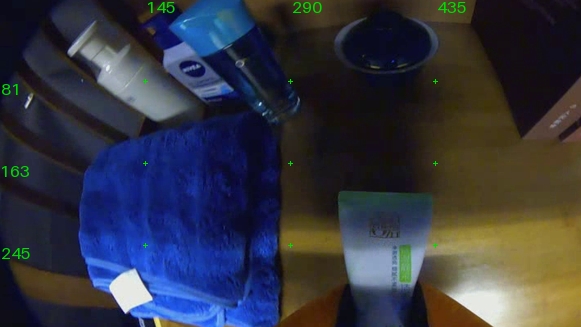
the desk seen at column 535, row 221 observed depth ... 122 mm
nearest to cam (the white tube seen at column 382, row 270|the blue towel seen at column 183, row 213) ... the white tube
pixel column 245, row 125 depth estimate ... 185 mm
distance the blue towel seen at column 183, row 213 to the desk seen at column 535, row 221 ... 237 mm
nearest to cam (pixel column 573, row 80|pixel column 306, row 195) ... pixel column 573, row 80
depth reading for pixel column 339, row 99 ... 217 mm
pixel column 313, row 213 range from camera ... 189 mm
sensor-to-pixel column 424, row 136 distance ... 178 mm
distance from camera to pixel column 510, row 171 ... 142 mm
